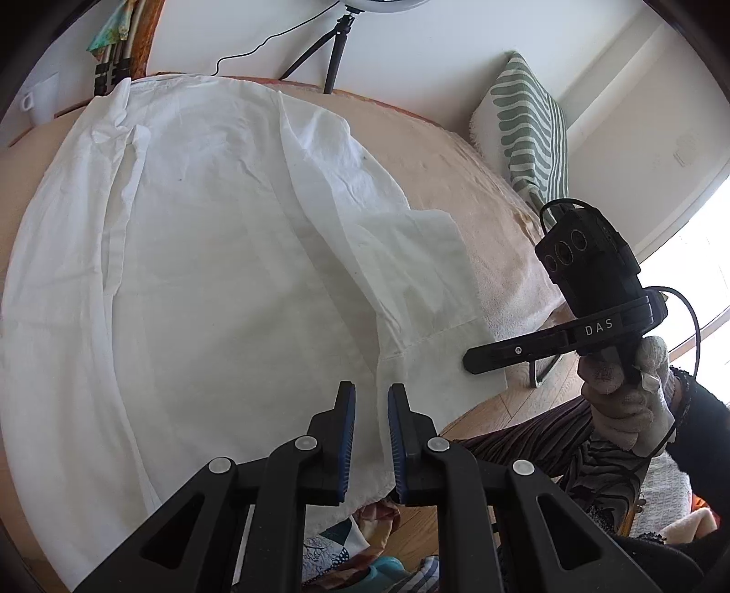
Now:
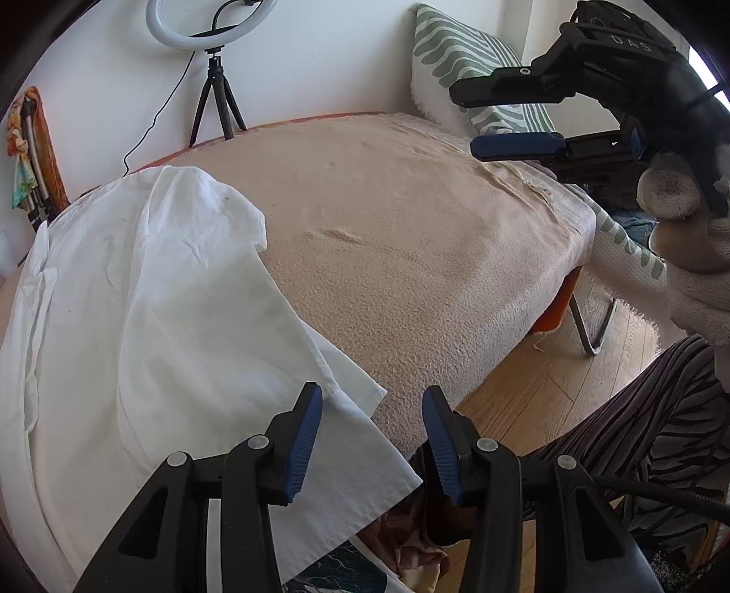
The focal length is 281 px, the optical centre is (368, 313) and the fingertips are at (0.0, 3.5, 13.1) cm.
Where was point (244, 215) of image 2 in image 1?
[387, 182]
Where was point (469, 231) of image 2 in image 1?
[512, 261]
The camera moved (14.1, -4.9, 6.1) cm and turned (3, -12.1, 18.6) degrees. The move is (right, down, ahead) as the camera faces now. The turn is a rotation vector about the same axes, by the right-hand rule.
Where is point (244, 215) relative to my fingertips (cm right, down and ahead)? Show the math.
Same point in image 1: (387, 182)
Lens distortion: too large to triangulate
Depth by eye ~ 21.7 cm
Right of the camera ~ -10.8 cm
Down from the camera ~ -8.5 cm
From the fingertips = (right, down, depth) - fingertips = (-10.8, -8.5, 21.7) - (0.0, 3.5, 13.1) = (-10.8, -12.0, 8.6) cm
Between the fingers? no
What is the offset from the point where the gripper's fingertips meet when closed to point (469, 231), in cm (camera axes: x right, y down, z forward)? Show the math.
Same point in image 1: (512, 261)
Lens distortion: too large to triangulate
Depth by eye ~ 24.3 cm
Right of the camera ~ 9.5 cm
Down from the camera ~ -7.7 cm
From the fingertips = (right, down, depth) - fingertips = (9.5, -7.7, 24.3) - (0.0, 3.5, 13.1) = (9.5, -11.2, 11.2) cm
Between the fingers? no
